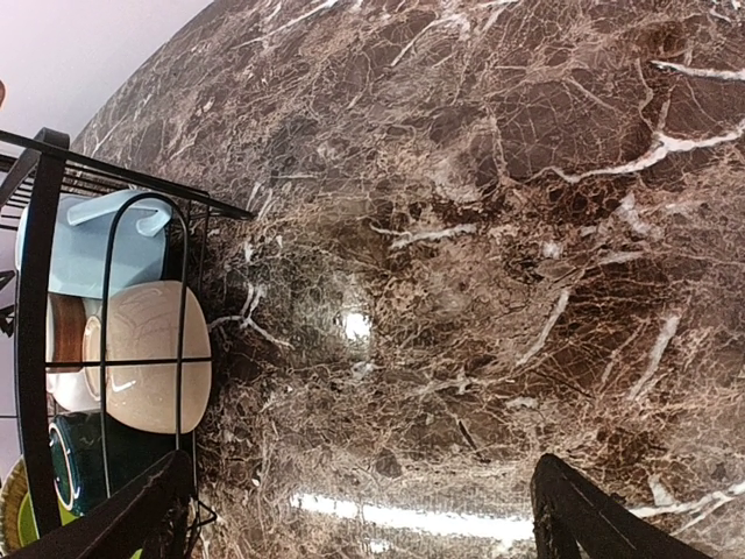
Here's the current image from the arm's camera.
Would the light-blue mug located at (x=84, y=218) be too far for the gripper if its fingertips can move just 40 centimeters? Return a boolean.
False
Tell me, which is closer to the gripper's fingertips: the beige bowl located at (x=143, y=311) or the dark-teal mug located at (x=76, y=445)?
beige bowl
